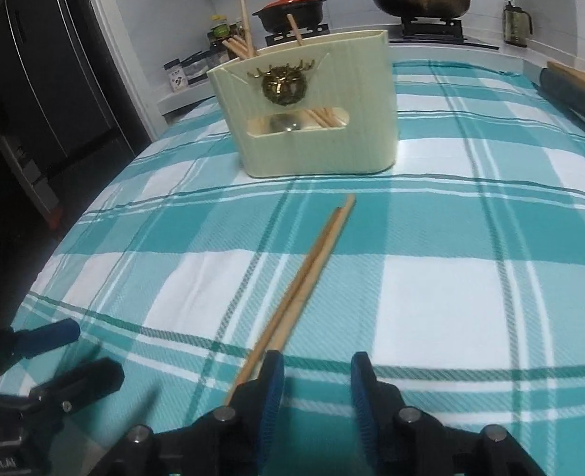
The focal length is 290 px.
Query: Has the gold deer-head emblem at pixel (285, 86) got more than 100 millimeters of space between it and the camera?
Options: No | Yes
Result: Yes
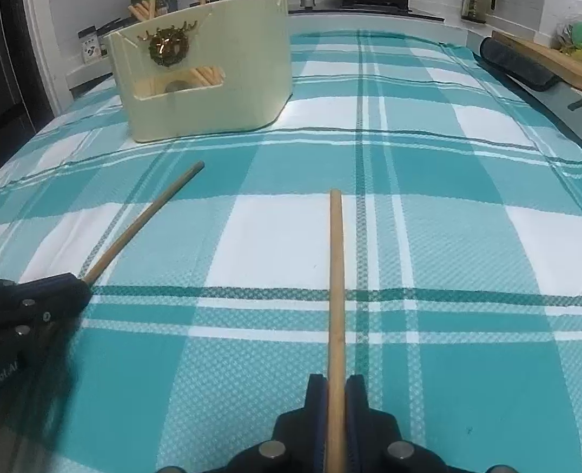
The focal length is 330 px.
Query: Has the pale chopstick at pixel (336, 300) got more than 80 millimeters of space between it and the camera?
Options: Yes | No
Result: Yes
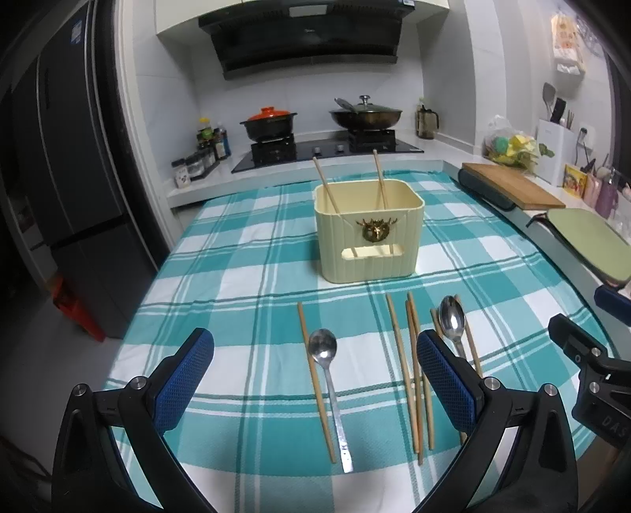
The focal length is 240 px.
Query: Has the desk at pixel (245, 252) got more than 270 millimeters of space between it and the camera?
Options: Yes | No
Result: Yes
